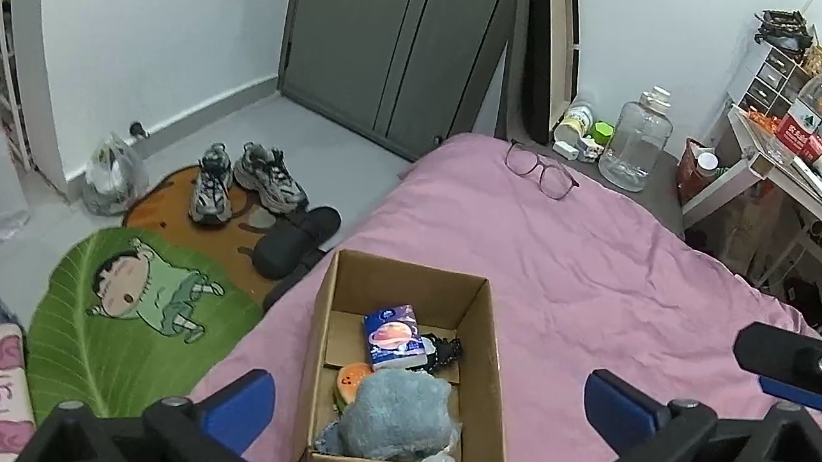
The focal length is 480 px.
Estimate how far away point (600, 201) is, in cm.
81.1
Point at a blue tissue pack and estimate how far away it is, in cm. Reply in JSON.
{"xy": [391, 331], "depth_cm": 47.1}
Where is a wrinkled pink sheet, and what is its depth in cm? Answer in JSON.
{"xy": [594, 285], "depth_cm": 66.5}
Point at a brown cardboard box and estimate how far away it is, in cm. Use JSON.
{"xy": [452, 302], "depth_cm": 50.3}
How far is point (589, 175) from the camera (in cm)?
96.8
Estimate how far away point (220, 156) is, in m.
1.150
